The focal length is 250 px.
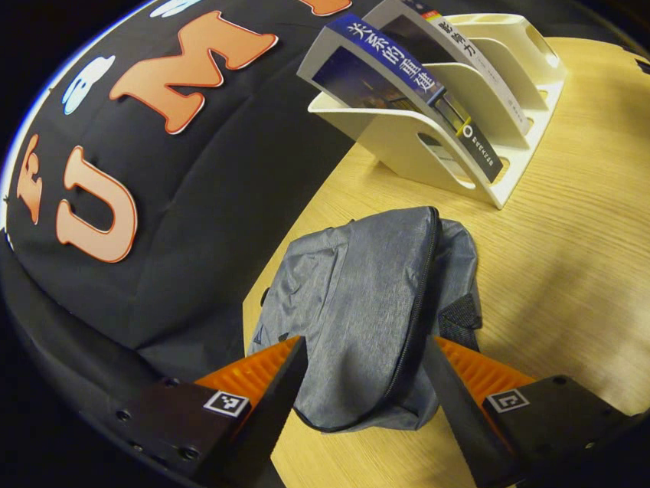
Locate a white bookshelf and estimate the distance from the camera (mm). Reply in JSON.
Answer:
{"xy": [391, 134], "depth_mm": 209}

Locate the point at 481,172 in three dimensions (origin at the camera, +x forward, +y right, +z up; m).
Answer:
(0.203, 0.157, 0.084)

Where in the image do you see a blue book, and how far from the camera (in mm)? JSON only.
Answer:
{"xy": [399, 75], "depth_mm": 142}

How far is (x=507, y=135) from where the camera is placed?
18.3 cm

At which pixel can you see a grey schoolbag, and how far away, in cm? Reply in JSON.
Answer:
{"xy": [368, 297], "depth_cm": 21.0}

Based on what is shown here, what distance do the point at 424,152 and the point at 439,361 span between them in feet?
0.65

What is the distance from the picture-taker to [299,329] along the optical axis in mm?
312

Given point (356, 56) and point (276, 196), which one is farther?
point (276, 196)

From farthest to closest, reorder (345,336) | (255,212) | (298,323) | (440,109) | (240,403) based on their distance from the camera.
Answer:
(255,212) → (298,323) → (345,336) → (440,109) → (240,403)

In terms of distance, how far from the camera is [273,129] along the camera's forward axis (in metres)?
0.53

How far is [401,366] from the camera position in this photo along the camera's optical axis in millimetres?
152

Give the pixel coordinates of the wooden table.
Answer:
(598, 251)

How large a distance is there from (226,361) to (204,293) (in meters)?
0.33

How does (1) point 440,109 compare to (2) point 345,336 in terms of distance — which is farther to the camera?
(2) point 345,336

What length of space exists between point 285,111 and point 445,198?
0.46 metres

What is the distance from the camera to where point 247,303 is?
69.3cm

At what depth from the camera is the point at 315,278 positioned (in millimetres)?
334

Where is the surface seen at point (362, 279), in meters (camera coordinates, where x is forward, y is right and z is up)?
(0.231, 0.036, -0.039)

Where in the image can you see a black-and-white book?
(460, 44)

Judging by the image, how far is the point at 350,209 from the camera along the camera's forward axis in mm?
456

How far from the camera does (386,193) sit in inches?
15.18

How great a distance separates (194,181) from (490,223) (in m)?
0.60
